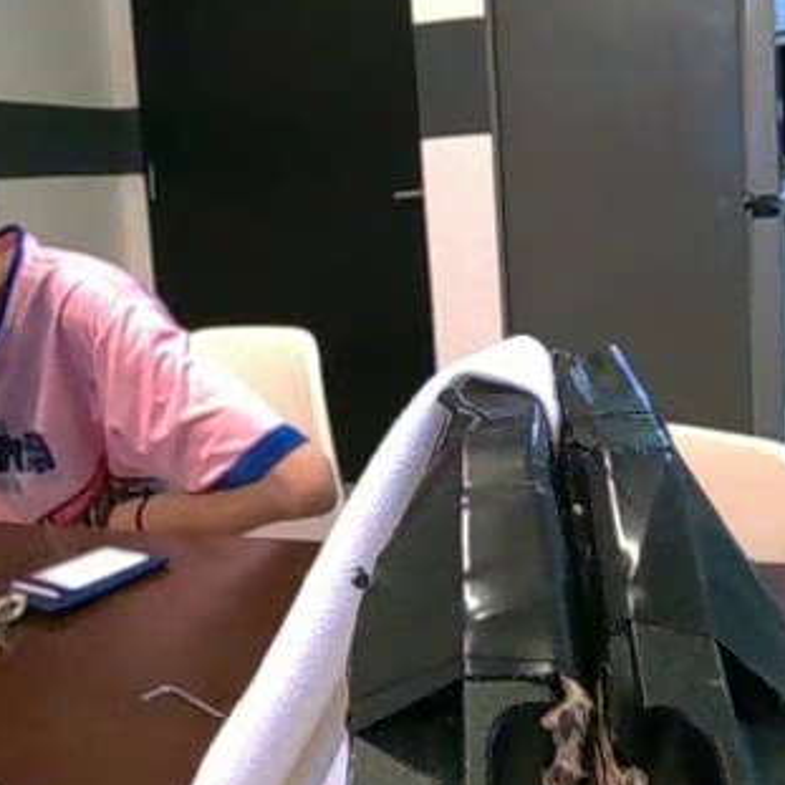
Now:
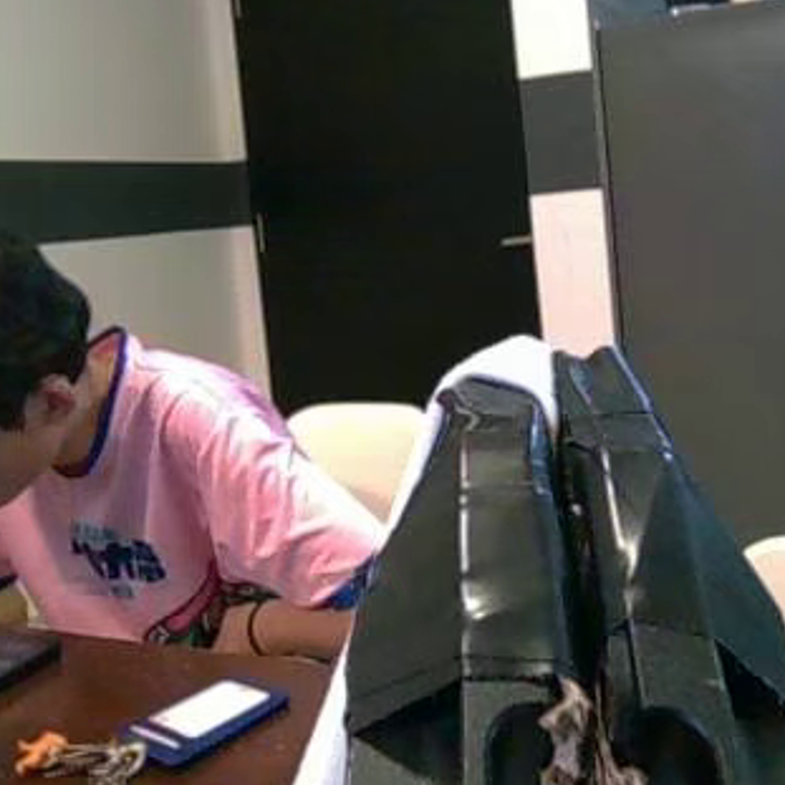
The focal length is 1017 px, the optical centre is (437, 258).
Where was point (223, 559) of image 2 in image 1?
[115, 449]
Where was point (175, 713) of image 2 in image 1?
[56, 571]
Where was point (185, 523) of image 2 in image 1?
[77, 414]
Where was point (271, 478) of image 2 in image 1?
[167, 363]
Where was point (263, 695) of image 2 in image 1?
[143, 557]
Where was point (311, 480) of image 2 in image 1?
[206, 368]
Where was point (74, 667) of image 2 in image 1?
out of view
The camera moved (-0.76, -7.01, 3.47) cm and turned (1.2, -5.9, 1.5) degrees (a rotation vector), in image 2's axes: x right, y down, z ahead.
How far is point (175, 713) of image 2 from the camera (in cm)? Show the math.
Match in image 1: (56, 571)
Lens distortion: small
Corrected for the turn = (56, 571) rotated by (-1.2, 5.9, -1.5) degrees = (178, 592)
Parallax in y = 592 - 713 = -121 px
Pixels from centre = 592 - 258 = 334 px
Depth = (focal length * move down - pixels from centre * move ahead) / parallax = (1017 * (-7.01) - 334 * 3.47) / (-121) = (-7129.17 - 1158.98) / (-121) = -8288.15 / (-121) = 68.5 cm
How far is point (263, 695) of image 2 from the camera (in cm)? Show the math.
Match in image 1: (143, 557)
Lens distortion: small
Corrected for the turn = (143, 557) rotated by (-1.2, 5.9, -1.5) degrees = (260, 579)
Parallax in y = 579 - 695 = -116 px
Pixels from centre = 579 - 258 = 321 px
Depth = (focal length * move down - pixels from centre * move ahead) / parallax = (1017 * (-7.01) - 321 * 3.47) / (-116) = (-7129.17 - 1113.87) / (-116) = -8243.04 / (-116) = 71.1 cm
